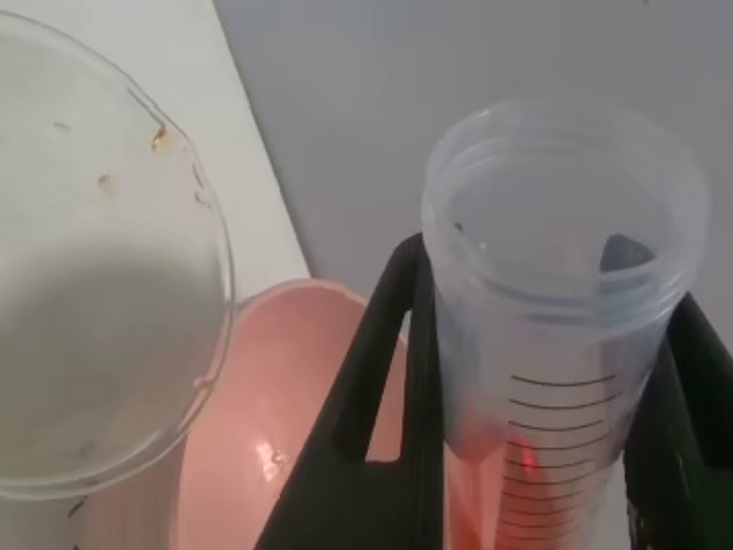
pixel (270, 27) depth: 32.9 cm.
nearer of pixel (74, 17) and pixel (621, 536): Pixel (74, 17).
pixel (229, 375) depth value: 25.0 cm.
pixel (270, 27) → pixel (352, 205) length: 9.2 cm.
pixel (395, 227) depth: 32.9 cm.
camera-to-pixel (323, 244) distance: 35.0 cm.
